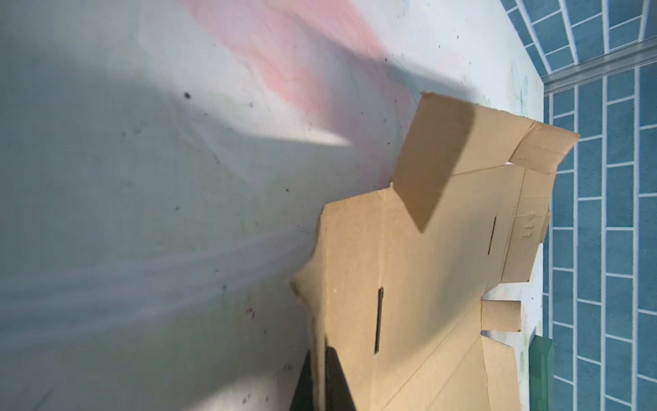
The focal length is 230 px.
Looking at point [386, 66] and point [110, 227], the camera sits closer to point [110, 227].
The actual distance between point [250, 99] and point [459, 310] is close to 24.9 cm.
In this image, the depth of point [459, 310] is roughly 22.8 cm.
